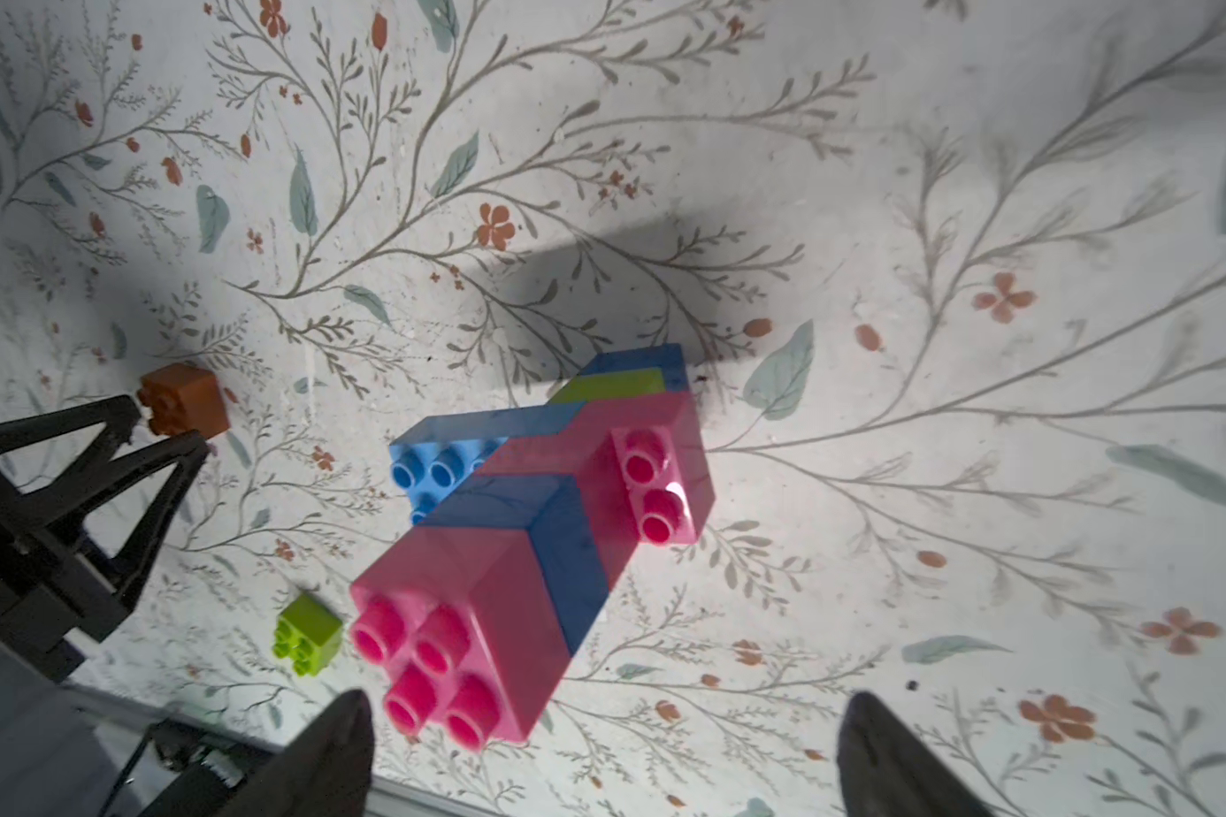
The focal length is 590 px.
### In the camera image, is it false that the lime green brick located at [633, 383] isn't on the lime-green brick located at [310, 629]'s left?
no

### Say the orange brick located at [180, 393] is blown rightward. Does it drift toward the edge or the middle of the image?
the middle

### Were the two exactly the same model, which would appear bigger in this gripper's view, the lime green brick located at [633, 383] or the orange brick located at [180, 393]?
the lime green brick

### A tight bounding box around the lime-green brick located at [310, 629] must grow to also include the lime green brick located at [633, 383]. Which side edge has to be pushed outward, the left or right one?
right

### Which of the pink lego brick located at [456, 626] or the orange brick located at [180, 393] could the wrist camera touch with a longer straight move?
the orange brick

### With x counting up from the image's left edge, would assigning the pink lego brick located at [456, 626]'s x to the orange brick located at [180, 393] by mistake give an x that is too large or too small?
too large

